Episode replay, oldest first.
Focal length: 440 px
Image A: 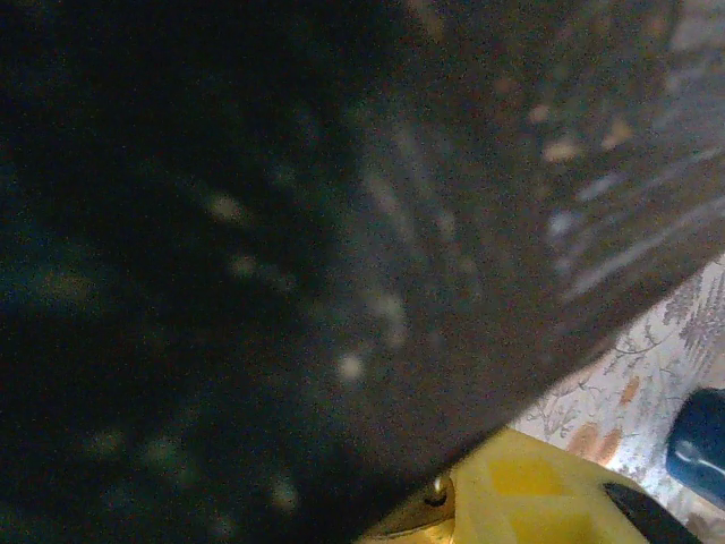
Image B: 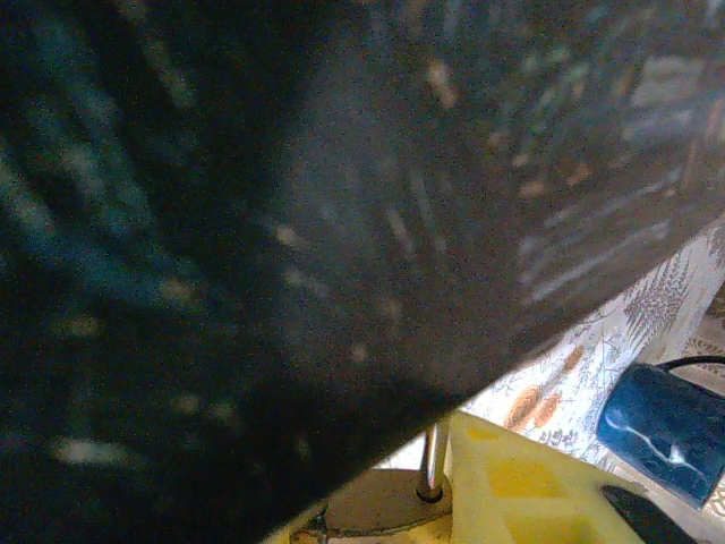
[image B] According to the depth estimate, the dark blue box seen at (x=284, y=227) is 0.044 meters from the camera.
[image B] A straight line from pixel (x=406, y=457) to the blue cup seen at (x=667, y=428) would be 0.258 meters long.
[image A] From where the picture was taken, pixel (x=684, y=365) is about 0.324 meters away.
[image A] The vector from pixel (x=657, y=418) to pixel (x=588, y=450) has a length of 0.102 meters.
